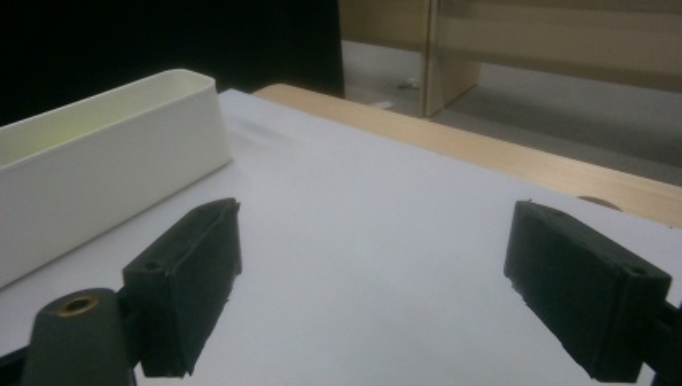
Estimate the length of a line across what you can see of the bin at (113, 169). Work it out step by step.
True size ≈ 13.0 cm
Opposite edges: (66, 107), (126, 218)
Size in the image = √((126 − 66)² + (218 − 107)²) = 126 px
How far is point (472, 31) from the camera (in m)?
1.499
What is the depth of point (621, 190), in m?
0.341
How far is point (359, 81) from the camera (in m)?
2.377
